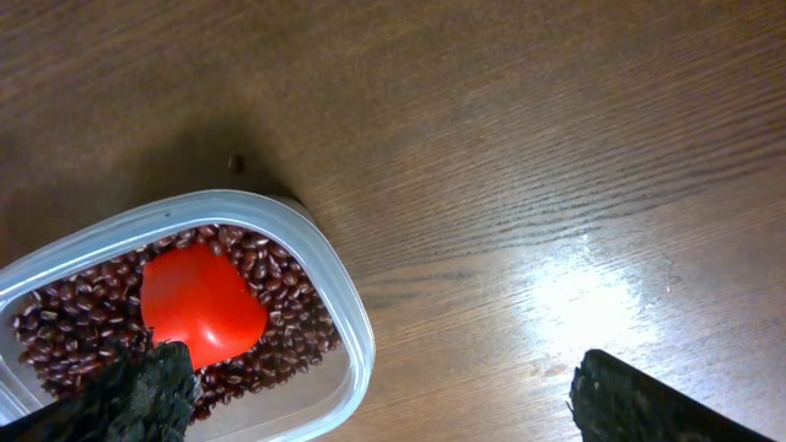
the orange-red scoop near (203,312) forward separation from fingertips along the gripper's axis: 0.065 meters
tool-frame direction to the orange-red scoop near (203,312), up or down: down
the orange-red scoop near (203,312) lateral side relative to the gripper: left
